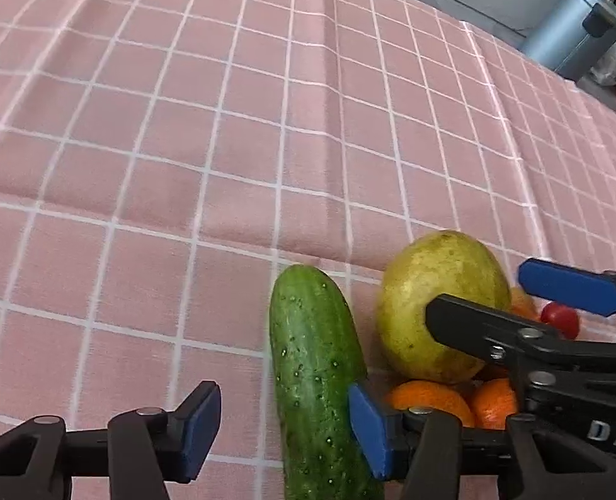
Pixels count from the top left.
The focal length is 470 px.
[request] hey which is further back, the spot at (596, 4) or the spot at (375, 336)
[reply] the spot at (596, 4)
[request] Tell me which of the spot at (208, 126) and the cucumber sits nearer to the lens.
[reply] the cucumber
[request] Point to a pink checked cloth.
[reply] (94, 142)
